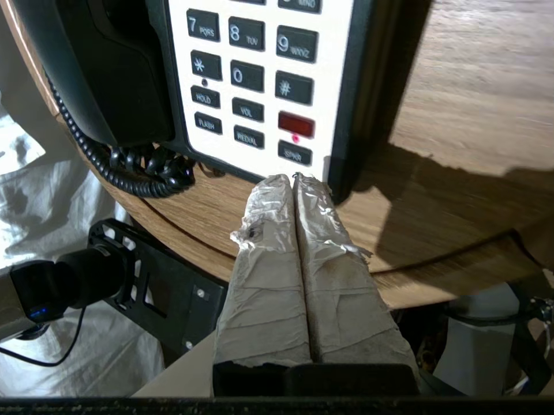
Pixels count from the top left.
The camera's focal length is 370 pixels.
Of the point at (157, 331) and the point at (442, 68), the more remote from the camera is the point at (157, 331).
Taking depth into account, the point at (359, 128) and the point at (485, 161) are 5 cm apart.
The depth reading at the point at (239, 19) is 12 cm.
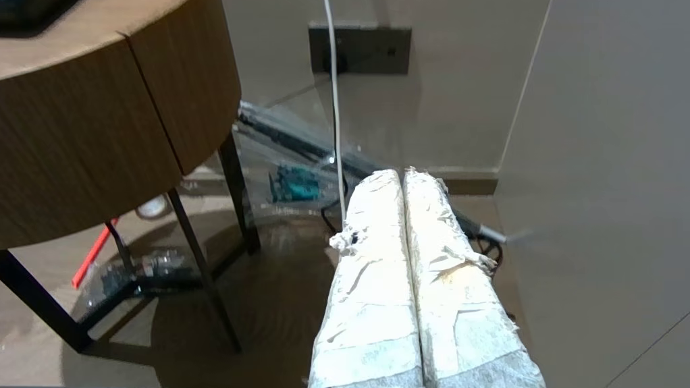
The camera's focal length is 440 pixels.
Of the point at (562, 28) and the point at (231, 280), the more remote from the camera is the point at (231, 280).
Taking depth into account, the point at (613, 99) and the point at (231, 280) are 71 cm apart.
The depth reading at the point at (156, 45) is 36 cm.
